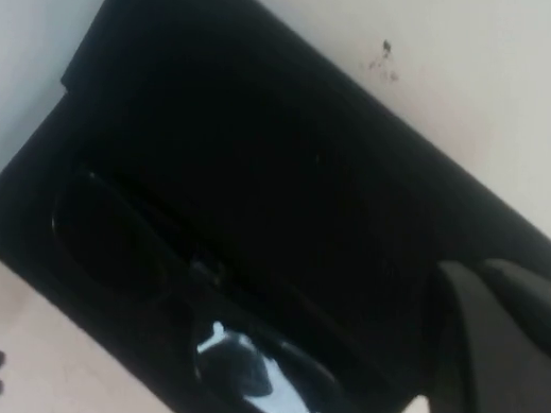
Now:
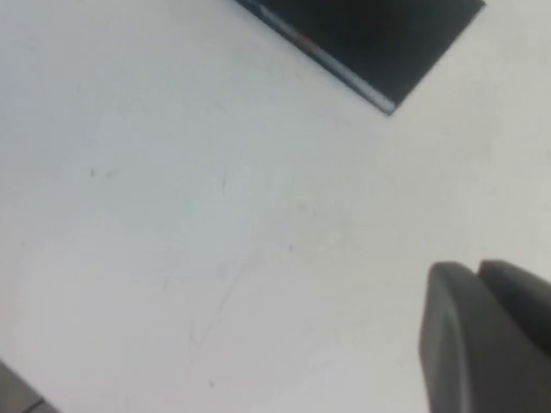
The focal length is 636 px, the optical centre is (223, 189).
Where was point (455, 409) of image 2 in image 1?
on the gripper
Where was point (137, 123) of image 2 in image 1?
out of view
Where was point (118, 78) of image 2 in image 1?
out of view
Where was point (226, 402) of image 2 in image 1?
out of view
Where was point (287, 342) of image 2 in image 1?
out of view
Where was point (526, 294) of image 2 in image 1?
on the gripper
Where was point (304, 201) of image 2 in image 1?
out of view
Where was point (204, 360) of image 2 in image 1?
out of view
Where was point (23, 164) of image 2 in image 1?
out of view
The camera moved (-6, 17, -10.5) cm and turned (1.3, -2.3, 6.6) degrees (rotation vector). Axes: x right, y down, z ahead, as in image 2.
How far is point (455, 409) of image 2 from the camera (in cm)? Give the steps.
In image 1: it moves with the camera, so can't triangulate
Depth ≈ 7.6 cm
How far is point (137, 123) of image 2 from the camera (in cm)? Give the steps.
In image 1: out of view, so can't triangulate
Depth ≈ 37.7 cm
